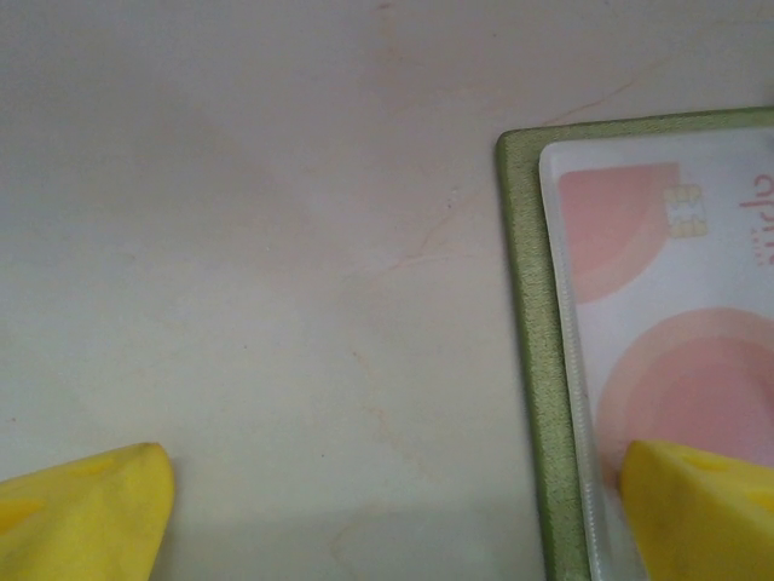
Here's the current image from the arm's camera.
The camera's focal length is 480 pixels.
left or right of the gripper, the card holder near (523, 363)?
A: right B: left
A
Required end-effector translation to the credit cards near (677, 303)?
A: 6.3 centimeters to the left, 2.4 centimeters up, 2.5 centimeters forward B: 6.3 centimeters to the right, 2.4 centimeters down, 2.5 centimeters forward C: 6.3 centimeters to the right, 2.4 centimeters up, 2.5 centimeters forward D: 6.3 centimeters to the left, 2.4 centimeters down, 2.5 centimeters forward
C
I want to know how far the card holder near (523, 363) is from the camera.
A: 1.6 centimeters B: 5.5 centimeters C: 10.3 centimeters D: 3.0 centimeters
C
